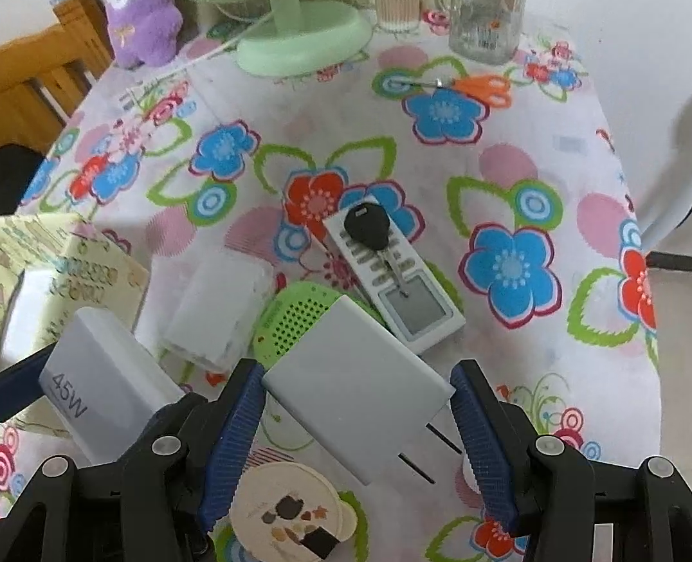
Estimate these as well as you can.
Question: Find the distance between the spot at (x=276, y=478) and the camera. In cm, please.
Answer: 22.9 cm

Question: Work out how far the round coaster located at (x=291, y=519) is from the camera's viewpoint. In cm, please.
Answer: 21.6 cm

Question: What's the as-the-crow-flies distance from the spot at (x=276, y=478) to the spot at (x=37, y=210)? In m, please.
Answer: 0.435 m

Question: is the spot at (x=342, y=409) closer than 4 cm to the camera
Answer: no

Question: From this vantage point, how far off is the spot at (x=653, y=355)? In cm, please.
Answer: 23.0 cm

